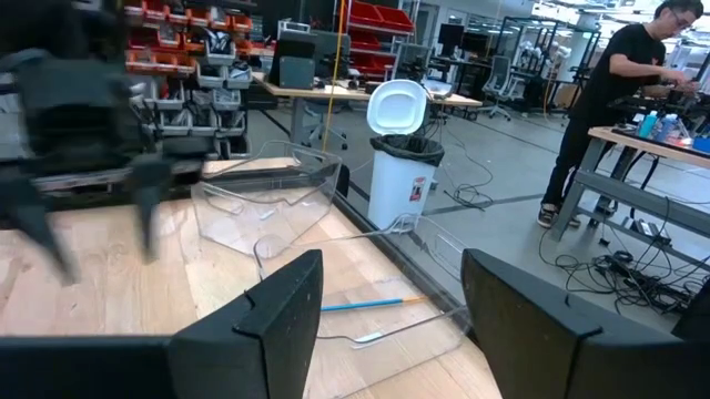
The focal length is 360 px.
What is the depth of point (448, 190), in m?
3.192
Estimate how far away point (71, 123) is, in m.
0.247
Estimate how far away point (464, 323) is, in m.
0.468
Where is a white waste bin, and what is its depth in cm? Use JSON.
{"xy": [407, 155], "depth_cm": 210.8}
